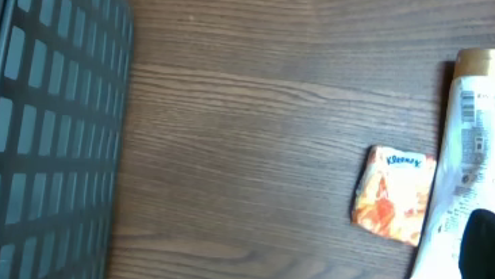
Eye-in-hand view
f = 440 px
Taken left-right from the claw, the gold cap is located 0.22 m to the right.
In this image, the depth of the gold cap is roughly 0.36 m.
